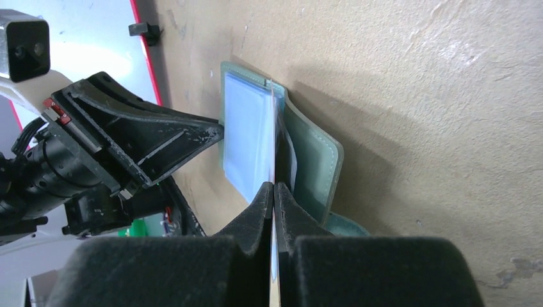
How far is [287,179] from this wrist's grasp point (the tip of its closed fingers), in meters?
0.009

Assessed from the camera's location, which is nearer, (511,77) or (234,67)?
(511,77)

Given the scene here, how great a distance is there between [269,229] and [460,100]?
81mm

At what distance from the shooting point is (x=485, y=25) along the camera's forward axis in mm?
89

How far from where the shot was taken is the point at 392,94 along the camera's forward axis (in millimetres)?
120

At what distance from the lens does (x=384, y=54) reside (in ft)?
0.391

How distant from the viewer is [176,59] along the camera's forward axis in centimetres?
35.0

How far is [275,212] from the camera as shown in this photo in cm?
10.6

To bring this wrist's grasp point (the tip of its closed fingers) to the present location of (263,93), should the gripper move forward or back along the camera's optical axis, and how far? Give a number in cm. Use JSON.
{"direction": "forward", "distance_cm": 3.2}

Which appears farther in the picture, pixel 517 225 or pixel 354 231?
pixel 354 231

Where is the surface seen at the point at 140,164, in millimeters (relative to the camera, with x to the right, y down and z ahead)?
(-116, 5, 237)

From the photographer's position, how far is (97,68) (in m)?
0.417

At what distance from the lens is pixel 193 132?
0.241 m

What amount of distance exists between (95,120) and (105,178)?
0.154 ft

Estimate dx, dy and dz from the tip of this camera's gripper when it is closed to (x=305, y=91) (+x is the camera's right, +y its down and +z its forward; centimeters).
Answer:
(1.8, -5.5, 1.5)

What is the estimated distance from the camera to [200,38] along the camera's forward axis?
0.275 m

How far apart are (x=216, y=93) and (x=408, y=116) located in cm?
19.6

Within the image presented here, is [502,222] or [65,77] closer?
[502,222]

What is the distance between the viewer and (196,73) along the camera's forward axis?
0.991 ft

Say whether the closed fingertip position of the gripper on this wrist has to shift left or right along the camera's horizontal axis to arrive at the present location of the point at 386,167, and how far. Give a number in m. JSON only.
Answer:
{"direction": "right", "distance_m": 0.053}

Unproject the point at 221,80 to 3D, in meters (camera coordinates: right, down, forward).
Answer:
(-0.050, -0.069, 0.248)

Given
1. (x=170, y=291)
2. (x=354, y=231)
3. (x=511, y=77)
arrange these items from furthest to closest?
(x=354, y=231)
(x=511, y=77)
(x=170, y=291)

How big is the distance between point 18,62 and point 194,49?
14.6 centimetres

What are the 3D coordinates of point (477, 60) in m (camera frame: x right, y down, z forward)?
(0.067, -0.033, 0.092)

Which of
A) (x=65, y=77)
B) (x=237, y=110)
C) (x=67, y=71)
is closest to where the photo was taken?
(x=237, y=110)

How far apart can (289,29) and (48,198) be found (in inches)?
10.03
